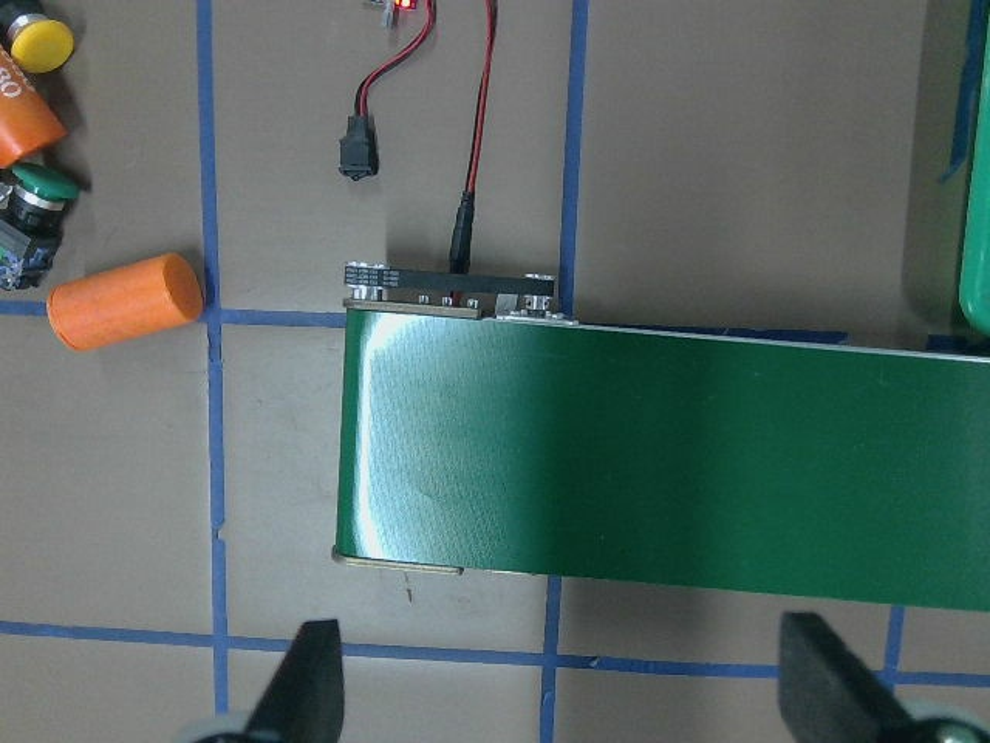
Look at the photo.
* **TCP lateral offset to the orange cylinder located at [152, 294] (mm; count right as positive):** -231
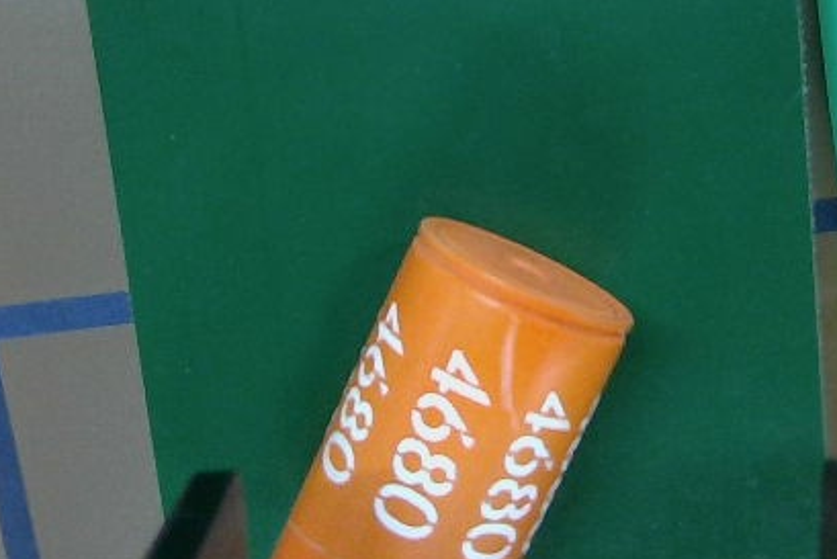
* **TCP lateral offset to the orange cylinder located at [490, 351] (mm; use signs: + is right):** -6
